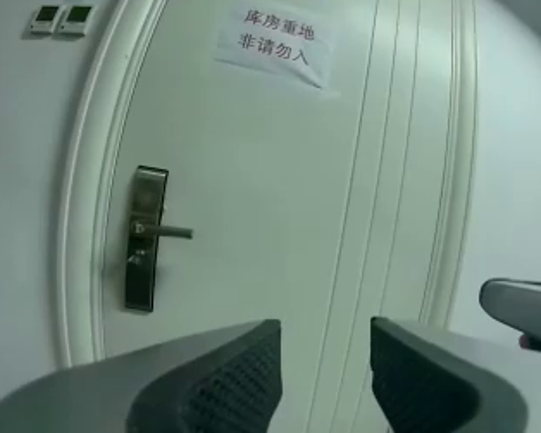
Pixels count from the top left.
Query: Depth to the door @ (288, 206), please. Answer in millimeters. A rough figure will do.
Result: Close to 639 mm.
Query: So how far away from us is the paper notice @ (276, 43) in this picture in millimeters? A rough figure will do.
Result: About 598 mm.
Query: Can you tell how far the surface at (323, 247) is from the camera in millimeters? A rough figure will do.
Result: Roughly 657 mm.
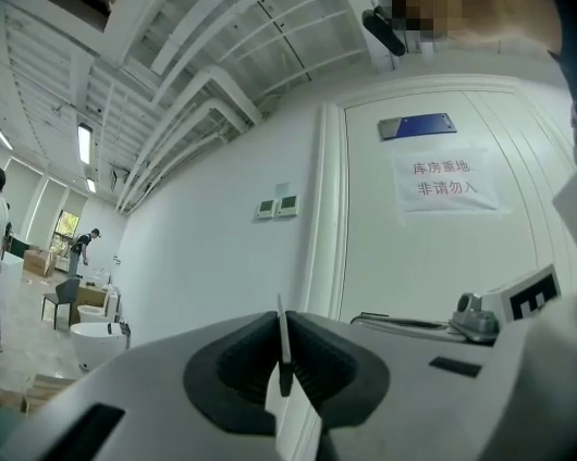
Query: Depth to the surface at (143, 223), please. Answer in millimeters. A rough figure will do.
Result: Close to 2203 mm.
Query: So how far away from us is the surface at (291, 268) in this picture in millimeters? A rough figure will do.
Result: About 550 mm.
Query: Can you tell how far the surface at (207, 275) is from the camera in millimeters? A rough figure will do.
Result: Roughly 777 mm.
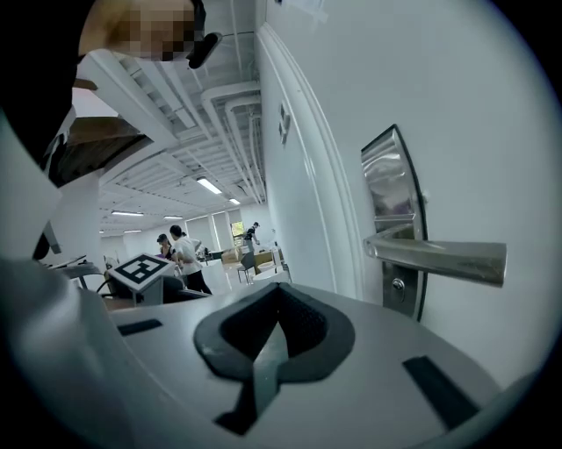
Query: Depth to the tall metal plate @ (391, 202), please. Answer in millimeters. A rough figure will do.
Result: Close to 130 mm.
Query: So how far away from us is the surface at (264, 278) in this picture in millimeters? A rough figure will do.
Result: About 2082 mm.
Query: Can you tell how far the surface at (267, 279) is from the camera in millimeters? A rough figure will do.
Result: Roughly 2020 mm.
